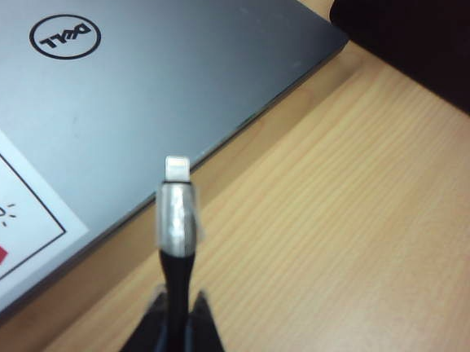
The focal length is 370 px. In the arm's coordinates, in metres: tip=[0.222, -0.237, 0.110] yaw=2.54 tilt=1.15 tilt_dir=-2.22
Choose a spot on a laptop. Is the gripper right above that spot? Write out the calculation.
Laptop: pixel (94, 70)
Where the gripper would land: (180, 305)
Gap right in the picture ~ -0.058 m
Gap up in the picture ~ 0.141 m
Picture right, in the arm's axes = (cos(yaw), sin(yaw)) = (cos(2.54), sin(2.54)) = (-0.824, 0.566)
Picture up, in the arm's axes = (-sin(yaw), cos(yaw)) = (-0.566, -0.824)
Move = gap right * picture right + gap up * picture up = -0.058 * (-0.824, 0.566) + 0.141 * (-0.566, -0.824) = (-0.032, -0.149) m
Goal = tip + move = (0.222, -0.237) + (-0.032, -0.149) = (0.190, -0.386) m
Length of the move = sqrt((-0.032)**2 + (-0.149)**2) = 0.152 m
Lined up (within 0.02 m)? 0.152 >= 0.02, so no
